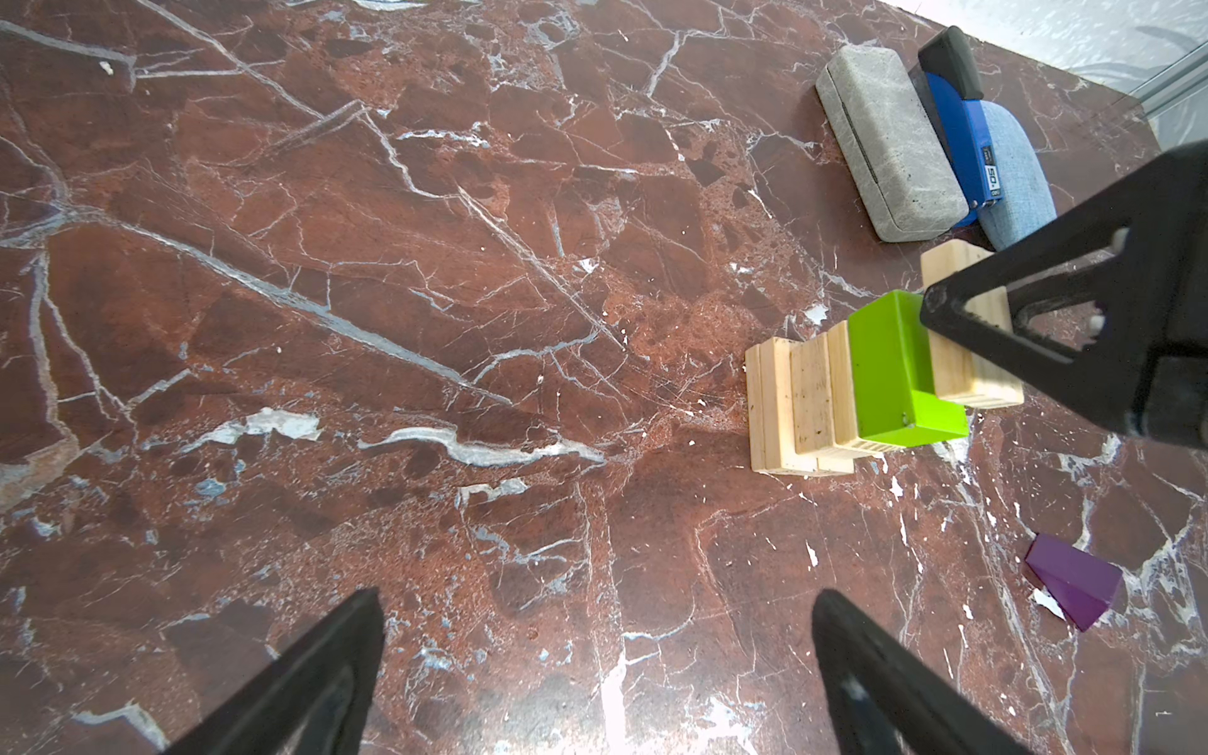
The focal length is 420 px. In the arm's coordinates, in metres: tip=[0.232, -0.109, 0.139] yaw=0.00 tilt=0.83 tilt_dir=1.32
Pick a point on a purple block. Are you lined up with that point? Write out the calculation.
Purple block: at (1071, 581)
Spot straight below the gripper: (527, 572)
Gap right in the picture ≈ 0.361 m
Gap up in the picture ≈ -0.012 m
Picture right, in the arm's axes = (cos(yaw), sin(yaw)) = (cos(0.00), sin(0.00)) = (1.000, 0.000)
Picture up, in the arm's axes = (-sin(yaw), cos(yaw)) = (0.000, 1.000)
Move = gap right × picture right + gap up × picture up = 0.361 × (1.000, 0.000) + (-0.012) × (0.000, 1.000) = (0.361, -0.012) m
New position = tip + move = (0.232, -0.109) + (0.361, -0.012) = (0.593, -0.121) m
Length of the move = √(0.361² + (-0.012)²) = 0.361 m
Lined up (within 0.02 m)? 0.361 ≥ 0.02, so no
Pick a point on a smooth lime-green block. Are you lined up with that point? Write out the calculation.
Smooth lime-green block: at (895, 365)
Spot straight below the gripper: (527, 572)
Gap right in the picture ≈ 0.145 m
Gap up in the picture ≈ 0.082 m
Picture right, in the arm's axes = (cos(yaw), sin(yaw)) = (cos(0.00), sin(0.00)) = (1.000, 0.000)
Picture up, in the arm's axes = (-sin(yaw), cos(yaw)) = (0.000, 1.000)
Move = gap right × picture right + gap up × picture up = 0.145 × (1.000, 0.000) + 0.082 × (0.000, 1.000) = (0.145, 0.082) m
New position = tip + move = (0.232, -0.109) + (0.145, 0.082) = (0.377, -0.027) m
Length of the move = √(0.145² + 0.082²) = 0.167 m
Lined up (within 0.02 m)? 0.167 ≥ 0.02, so no
